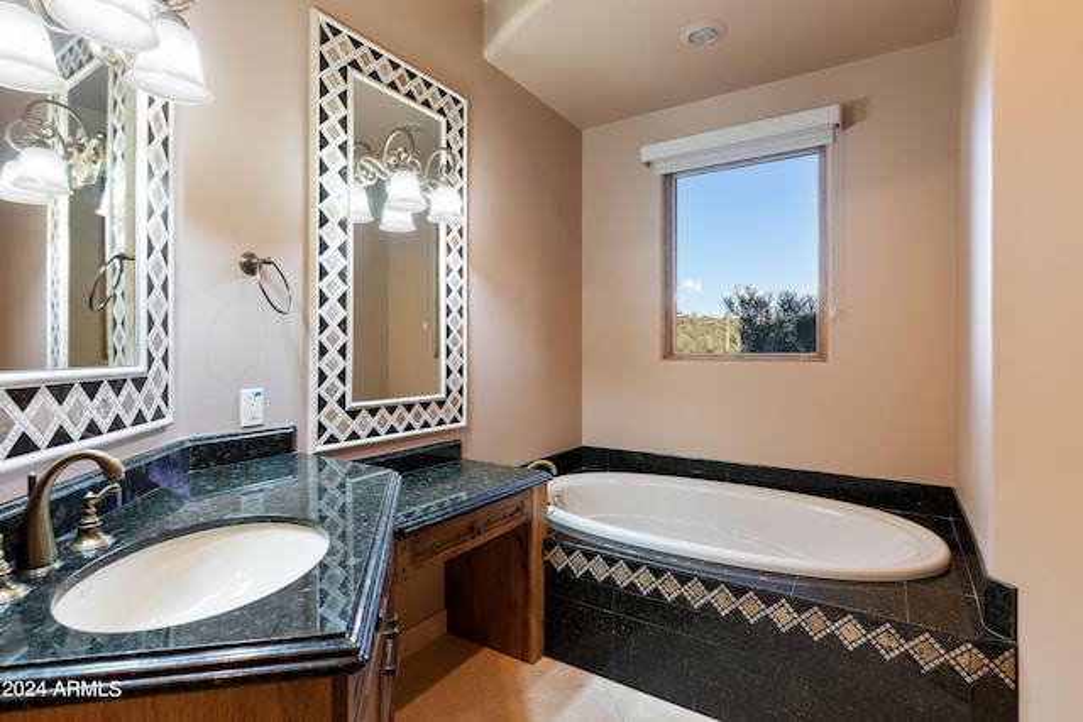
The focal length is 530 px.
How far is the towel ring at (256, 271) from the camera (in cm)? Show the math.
Opposite edges: (243, 252), (290, 312)
Physical span ≈ 23.0 cm
Span in the image = √((290 − 243)² + (312 − 252)²) = 76 px
Depth = focal length × physical span / span in the image = 530 × 23.0 / 76 = 160.4 cm
